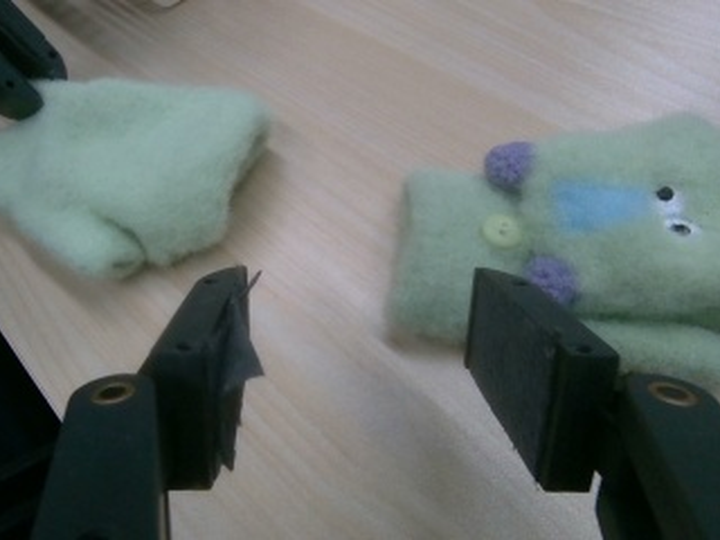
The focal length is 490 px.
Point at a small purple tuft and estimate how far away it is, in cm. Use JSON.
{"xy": [509, 160], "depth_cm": 14.8}
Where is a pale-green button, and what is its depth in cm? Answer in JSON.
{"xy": [502, 230], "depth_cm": 14.1}
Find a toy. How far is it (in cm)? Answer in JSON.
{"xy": [635, 217], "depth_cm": 12.9}
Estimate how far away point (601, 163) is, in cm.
13.8
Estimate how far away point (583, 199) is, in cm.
13.4
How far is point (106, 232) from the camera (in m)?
0.158
